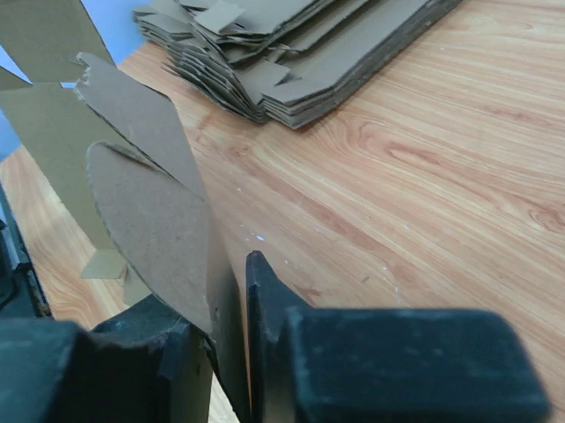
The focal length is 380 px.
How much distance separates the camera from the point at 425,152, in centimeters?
36 cm
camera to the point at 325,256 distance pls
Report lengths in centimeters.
33 cm
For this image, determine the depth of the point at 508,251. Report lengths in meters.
0.29 m
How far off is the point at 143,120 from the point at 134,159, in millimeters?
20 mm
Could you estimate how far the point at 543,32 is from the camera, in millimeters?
393 mm
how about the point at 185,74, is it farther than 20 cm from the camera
Yes
